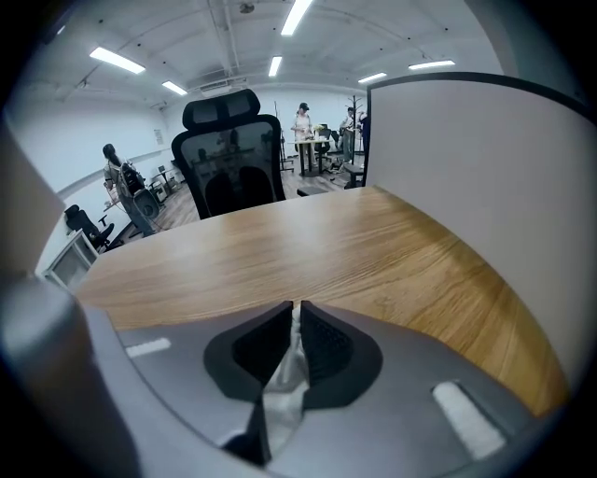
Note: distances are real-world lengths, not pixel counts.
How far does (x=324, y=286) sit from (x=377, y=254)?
0.078 metres

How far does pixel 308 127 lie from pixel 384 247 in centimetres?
356.8

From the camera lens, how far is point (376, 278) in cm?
13.0

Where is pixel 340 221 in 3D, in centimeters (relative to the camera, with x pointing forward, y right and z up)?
(21.4, 6.5, 1.8)

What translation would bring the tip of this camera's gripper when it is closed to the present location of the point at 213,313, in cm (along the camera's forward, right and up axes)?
(0.5, -7.4, -2.3)

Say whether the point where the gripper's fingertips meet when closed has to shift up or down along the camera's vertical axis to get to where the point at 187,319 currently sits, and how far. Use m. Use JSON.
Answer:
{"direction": "down", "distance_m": 0.032}

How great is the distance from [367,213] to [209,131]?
759mm

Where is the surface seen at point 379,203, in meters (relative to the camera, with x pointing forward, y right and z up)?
(0.253, 0.158, 0.057)

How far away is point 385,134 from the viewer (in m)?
0.246

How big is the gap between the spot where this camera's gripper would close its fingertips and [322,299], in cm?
3.2

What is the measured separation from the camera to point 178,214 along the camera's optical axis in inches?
89.38

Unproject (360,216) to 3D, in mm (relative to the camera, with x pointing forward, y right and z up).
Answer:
(223, 102, 28)

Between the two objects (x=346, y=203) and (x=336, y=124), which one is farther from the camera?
(x=336, y=124)

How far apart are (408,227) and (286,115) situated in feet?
17.505

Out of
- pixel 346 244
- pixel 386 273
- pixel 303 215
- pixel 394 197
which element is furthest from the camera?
pixel 394 197

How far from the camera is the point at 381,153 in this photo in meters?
0.277

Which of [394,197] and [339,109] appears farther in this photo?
[339,109]

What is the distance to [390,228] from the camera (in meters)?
0.192

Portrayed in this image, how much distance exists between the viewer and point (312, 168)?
11.219 ft

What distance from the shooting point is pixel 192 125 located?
0.468 m

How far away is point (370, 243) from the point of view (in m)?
0.172

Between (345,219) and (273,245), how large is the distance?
4.66 inches

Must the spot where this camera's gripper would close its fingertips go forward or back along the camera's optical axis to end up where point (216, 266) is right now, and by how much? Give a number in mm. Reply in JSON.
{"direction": "forward", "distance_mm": 52}

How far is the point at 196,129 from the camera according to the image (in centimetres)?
48.4

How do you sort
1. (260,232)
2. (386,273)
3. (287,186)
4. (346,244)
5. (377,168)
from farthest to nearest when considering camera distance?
1. (287,186)
2. (377,168)
3. (260,232)
4. (346,244)
5. (386,273)

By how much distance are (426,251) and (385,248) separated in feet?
0.201

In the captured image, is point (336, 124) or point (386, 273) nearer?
point (386, 273)
